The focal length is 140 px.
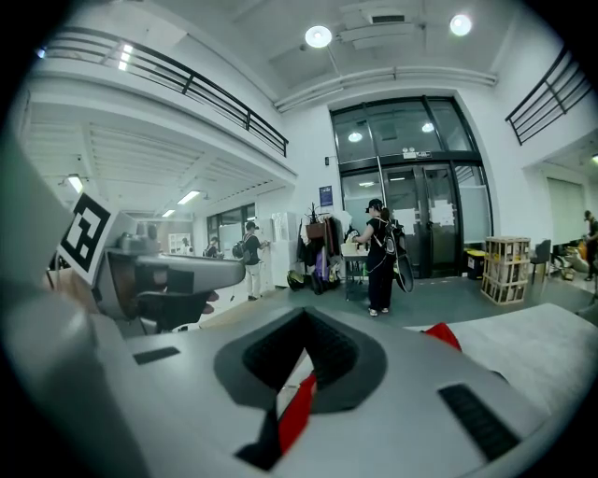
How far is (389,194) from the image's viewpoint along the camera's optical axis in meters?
2.701

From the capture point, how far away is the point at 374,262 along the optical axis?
1.630 m

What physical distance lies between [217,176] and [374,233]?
3386mm

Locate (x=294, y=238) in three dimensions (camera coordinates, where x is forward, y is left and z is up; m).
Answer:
(3.146, 0.200, 0.002)

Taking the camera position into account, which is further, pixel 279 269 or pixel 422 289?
pixel 279 269

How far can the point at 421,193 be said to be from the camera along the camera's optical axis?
7.805 ft

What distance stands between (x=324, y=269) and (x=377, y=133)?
337.2 cm

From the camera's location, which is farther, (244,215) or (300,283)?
(244,215)

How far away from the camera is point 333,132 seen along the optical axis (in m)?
3.015

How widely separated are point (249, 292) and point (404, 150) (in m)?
4.586

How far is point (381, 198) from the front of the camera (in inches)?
108.39

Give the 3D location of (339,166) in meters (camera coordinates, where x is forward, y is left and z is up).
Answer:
(3.036, -0.834, 1.678)

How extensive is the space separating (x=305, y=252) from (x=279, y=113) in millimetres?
3961

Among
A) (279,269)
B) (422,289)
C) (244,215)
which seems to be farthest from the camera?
(244,215)

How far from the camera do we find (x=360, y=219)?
297.4cm

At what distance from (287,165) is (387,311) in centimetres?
316.5

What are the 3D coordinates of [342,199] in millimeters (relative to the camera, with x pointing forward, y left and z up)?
(2979, -846, 862)

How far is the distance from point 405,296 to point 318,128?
4.072 meters

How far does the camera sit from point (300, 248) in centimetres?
278.3

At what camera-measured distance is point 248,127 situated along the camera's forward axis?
2.137m

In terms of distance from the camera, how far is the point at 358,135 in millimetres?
2902

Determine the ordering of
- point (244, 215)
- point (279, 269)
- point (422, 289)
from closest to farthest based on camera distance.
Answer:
point (422, 289), point (279, 269), point (244, 215)

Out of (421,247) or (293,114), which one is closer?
(421,247)
